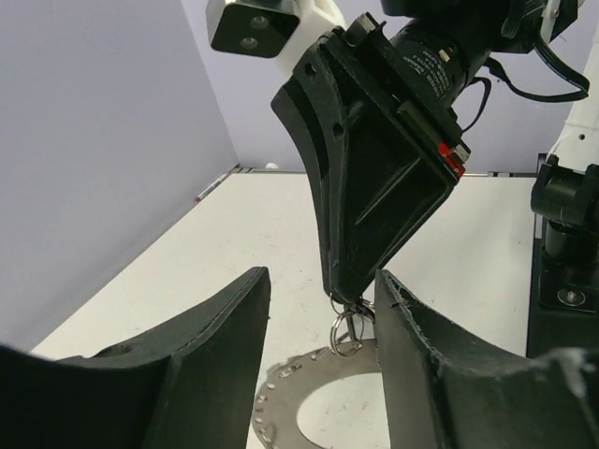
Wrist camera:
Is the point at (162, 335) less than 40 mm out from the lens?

No

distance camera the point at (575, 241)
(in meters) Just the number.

0.477

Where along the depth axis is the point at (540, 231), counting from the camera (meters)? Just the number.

0.590

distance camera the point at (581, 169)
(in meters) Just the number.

0.429

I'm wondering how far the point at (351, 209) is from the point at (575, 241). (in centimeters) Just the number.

43.0

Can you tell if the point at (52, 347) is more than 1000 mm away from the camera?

No

